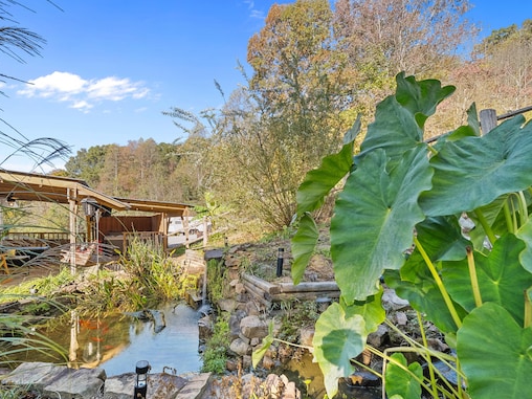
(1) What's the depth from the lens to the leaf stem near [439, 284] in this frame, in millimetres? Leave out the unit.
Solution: 1189
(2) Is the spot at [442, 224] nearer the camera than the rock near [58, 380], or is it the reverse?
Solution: spot at [442, 224]
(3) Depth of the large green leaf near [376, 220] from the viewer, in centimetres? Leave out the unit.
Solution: 118.5
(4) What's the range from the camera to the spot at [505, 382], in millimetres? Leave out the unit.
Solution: 981
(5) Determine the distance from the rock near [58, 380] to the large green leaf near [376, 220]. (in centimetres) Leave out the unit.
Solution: 243.0
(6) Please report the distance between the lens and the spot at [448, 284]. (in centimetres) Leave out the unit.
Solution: 118.4
